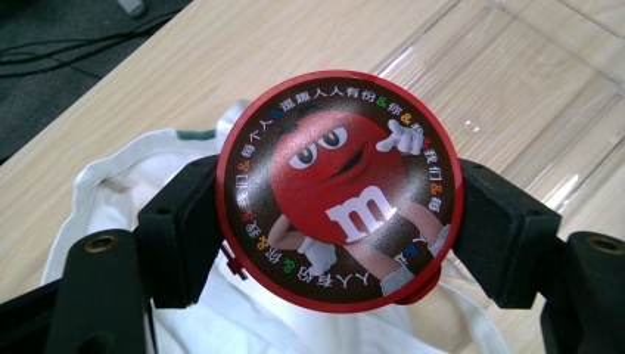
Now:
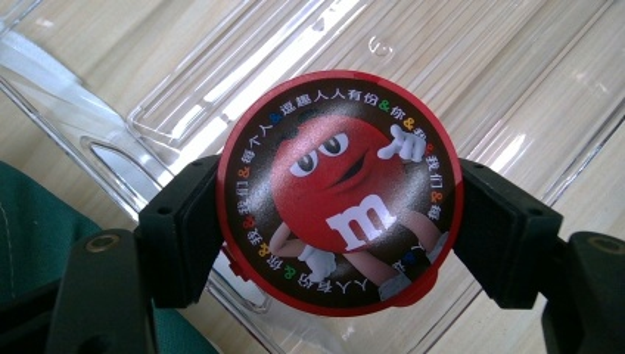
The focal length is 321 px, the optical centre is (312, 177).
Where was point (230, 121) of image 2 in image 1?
hidden
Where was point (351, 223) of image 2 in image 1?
moved
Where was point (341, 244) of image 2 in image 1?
moved
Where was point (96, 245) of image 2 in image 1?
on the gripper
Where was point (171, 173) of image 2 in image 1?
hidden
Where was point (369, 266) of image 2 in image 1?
moved
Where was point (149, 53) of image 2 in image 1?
hidden
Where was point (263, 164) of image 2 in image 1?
moved
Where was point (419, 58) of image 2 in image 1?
[496, 128]
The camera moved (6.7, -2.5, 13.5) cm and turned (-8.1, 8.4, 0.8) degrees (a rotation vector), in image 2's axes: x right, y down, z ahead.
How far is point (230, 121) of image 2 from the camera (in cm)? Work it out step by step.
Same point in image 1: hidden, so can't triangulate
Depth by eye ≈ 17.4 cm
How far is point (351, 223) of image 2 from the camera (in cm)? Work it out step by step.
Same point in image 1: it moved, so can't triangulate
Depth by eye ≈ 6.9 cm
